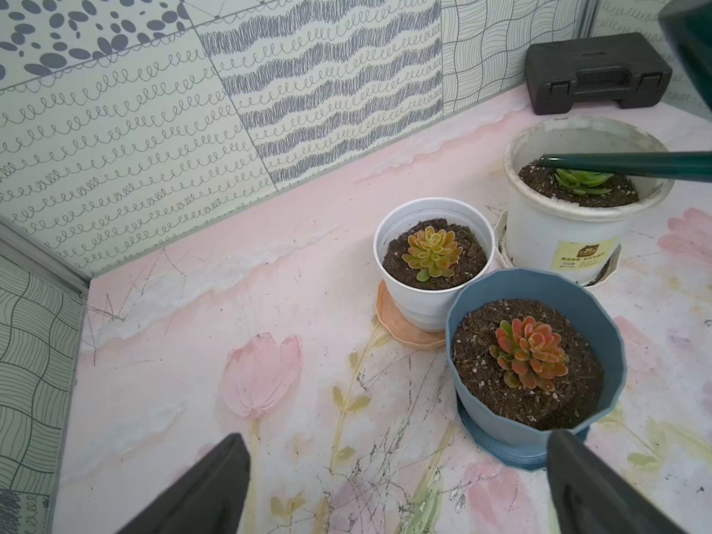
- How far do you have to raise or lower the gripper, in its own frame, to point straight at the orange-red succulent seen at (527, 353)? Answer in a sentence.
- The TCP, moving up or down in the gripper's frame to center on the orange-red succulent seen at (527, 353), needs to go 8.7 centimetres down.
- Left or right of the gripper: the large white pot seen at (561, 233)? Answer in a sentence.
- The side of the gripper that the large white pot seen at (561, 233) is on is the right.
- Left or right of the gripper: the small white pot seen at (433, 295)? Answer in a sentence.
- The side of the gripper that the small white pot seen at (433, 295) is on is the right.
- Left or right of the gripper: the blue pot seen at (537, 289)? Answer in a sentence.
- The side of the gripper that the blue pot seen at (537, 289) is on is the right.
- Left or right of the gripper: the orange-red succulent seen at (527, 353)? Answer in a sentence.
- The side of the gripper that the orange-red succulent seen at (527, 353) is on is the right.
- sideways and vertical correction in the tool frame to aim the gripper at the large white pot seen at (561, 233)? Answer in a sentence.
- The alignment correction needed for the large white pot seen at (561, 233) in the gripper frame is 17.6 centimetres right and 2.9 centimetres down.
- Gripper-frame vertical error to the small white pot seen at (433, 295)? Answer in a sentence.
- The TCP, moving up or down in gripper coordinates to center on the small white pot seen at (433, 295), needs to go 6.8 centimetres down.
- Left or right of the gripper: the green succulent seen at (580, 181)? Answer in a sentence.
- The side of the gripper that the green succulent seen at (580, 181) is on is the right.
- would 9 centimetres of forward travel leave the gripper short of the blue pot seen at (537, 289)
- Yep.
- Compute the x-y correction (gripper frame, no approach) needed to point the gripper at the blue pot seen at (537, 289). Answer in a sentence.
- To line the gripper up with the blue pot seen at (537, 289) in its own frame, it should move 13.4 centimetres right and 6.3 centimetres down.
